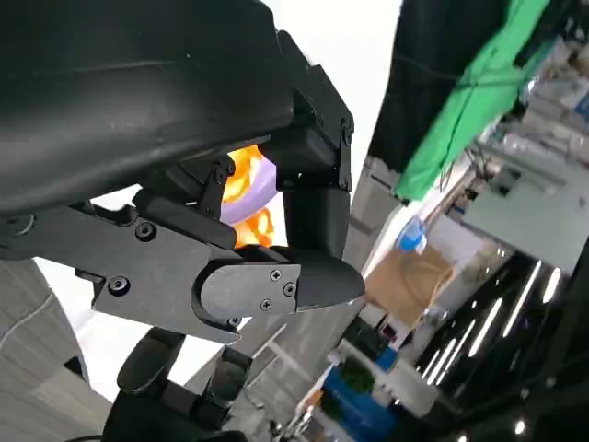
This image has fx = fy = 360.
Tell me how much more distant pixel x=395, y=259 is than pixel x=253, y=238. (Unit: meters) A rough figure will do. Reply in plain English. How much farther pixel x=395, y=259 is than pixel x=253, y=238 from the camera: 0.8 m.
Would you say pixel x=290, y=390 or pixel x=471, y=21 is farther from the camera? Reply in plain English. Between pixel x=471, y=21 and pixel x=290, y=390, the one that lies farther from the camera is pixel x=290, y=390.
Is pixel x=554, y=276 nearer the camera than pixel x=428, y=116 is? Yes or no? No
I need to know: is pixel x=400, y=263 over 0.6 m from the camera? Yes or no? Yes
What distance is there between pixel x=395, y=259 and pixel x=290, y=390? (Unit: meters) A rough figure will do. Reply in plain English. The 3D distance between pixel x=395, y=259 and pixel x=290, y=390 comes to 3.8 m.
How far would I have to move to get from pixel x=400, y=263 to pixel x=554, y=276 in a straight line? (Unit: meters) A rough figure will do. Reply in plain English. Taking depth into account, pixel x=400, y=263 and pixel x=554, y=276 are 3.7 m apart.
